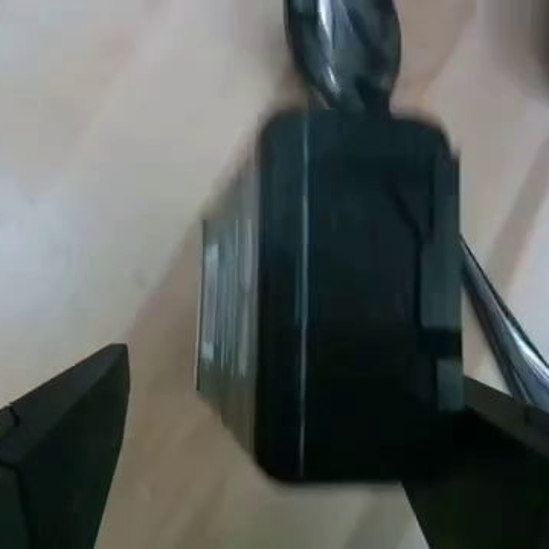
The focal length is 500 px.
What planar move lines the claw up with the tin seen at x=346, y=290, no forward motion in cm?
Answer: right by 0.9 centimeters, up by 3.1 centimeters
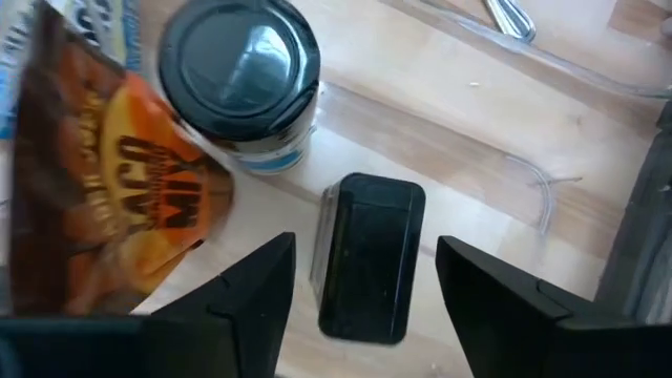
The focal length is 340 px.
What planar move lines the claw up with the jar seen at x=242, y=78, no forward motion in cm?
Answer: left by 3.5 centimeters, up by 5.2 centimeters
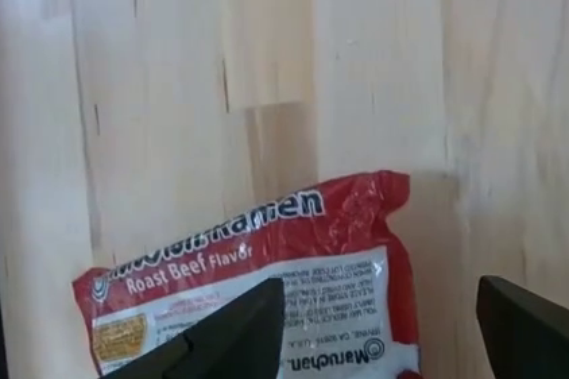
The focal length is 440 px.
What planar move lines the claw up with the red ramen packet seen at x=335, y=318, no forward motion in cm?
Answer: left by 1.3 centimeters, down by 0.7 centimeters
